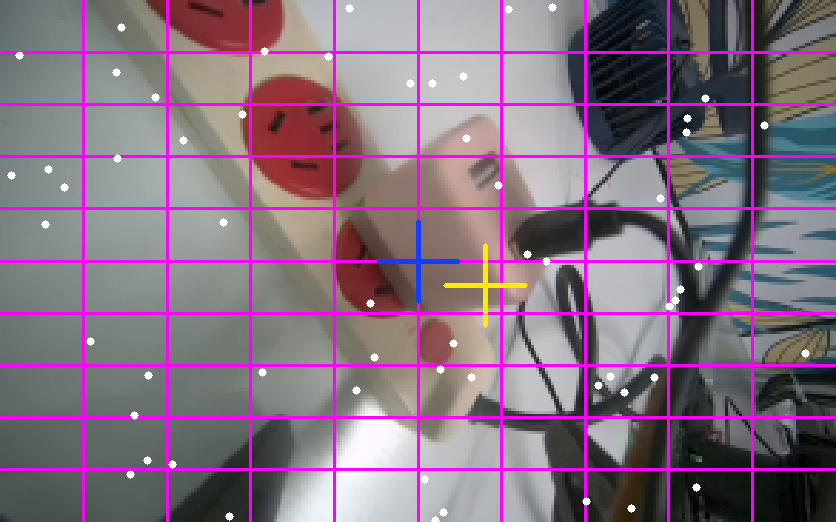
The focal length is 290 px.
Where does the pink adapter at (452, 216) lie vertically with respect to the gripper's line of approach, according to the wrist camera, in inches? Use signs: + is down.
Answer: -2.6
